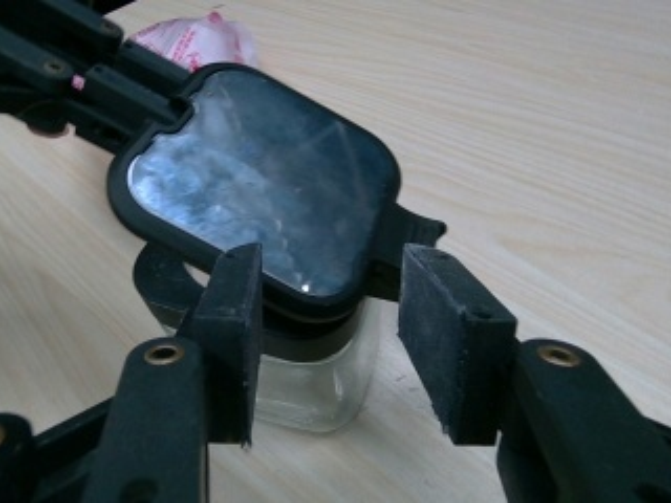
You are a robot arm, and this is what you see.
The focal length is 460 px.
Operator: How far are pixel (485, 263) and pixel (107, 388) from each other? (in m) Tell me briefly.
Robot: They're about 0.194 m apart.
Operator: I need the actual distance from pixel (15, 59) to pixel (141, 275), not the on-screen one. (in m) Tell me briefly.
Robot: Best guess: 0.069 m.
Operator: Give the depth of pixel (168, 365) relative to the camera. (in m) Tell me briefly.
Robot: Depth: 0.063 m.
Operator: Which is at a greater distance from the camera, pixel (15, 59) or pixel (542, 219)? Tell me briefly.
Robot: Pixel (542, 219) is farther.
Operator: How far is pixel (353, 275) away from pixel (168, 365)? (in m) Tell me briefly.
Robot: It comes to 0.068 m.
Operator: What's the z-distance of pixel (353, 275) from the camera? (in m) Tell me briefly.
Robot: I'd estimate 0.124 m.
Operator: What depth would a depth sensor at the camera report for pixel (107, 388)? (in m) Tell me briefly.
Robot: Maybe 0.201 m.
